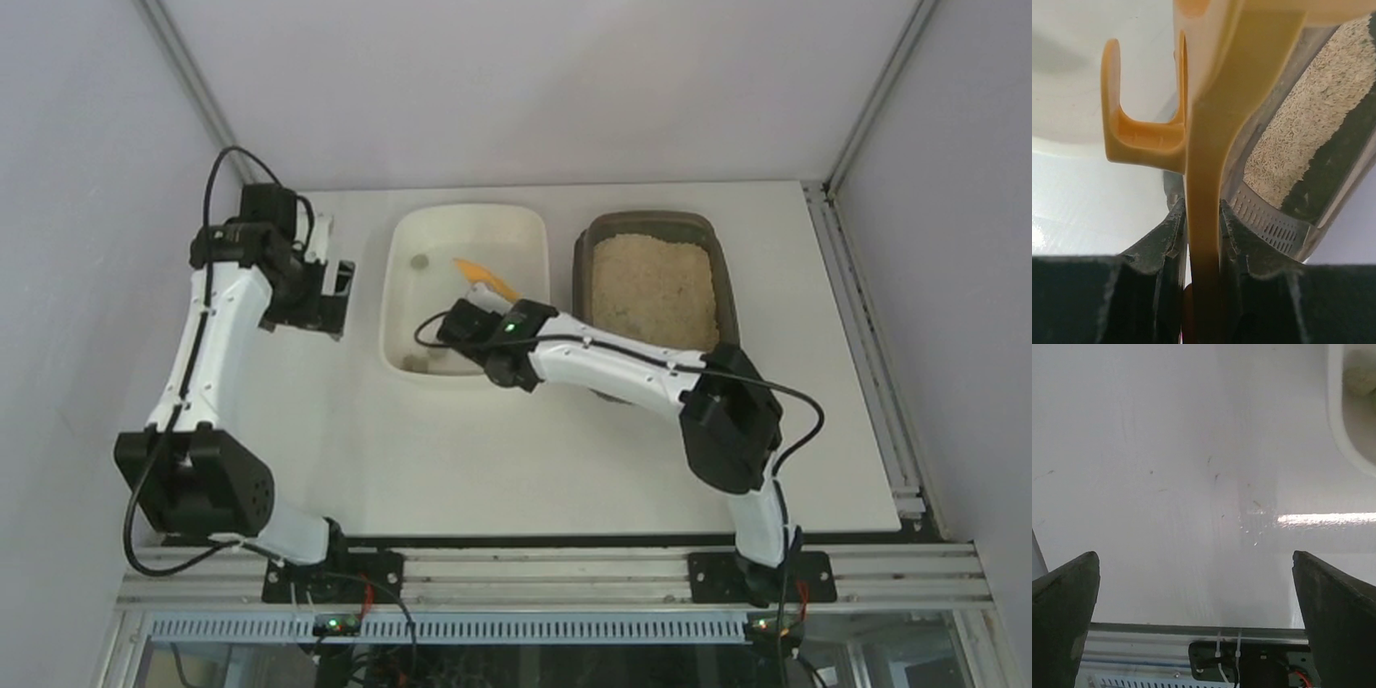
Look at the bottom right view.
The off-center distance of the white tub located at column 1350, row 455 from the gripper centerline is 10.5 centimetres to the right.
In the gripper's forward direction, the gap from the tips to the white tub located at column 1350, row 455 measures 9.4 centimetres.
